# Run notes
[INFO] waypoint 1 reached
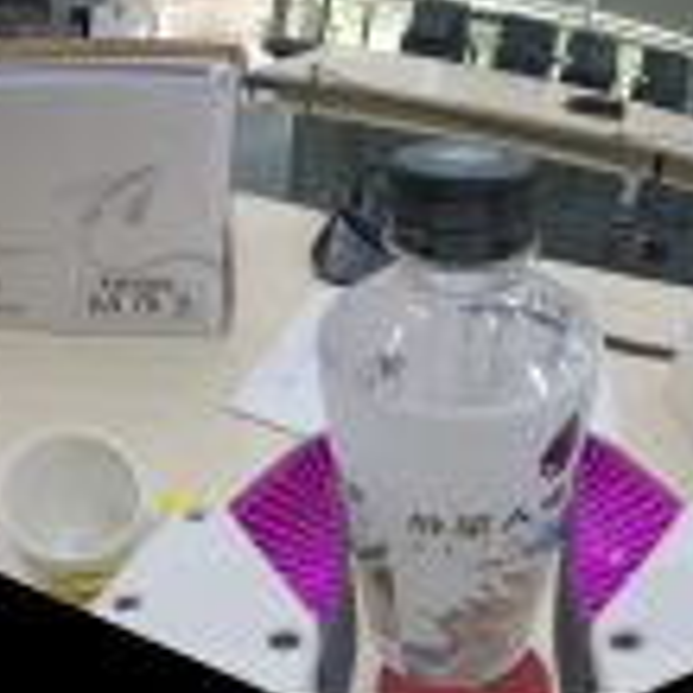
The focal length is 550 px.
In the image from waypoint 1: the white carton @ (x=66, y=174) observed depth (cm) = 36
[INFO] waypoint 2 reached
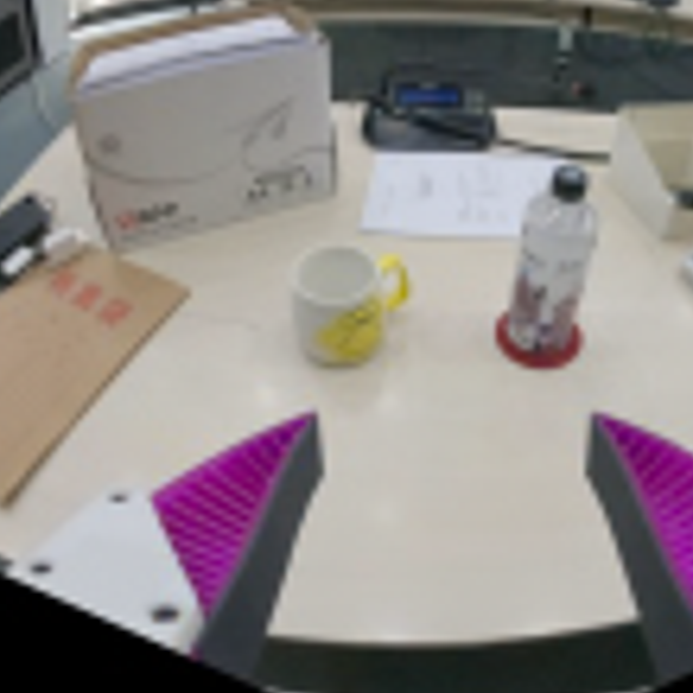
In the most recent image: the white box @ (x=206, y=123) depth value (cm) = 59
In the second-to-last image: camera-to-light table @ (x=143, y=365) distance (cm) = 44
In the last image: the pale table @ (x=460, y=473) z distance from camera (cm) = 46
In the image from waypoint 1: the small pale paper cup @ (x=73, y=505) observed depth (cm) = 28
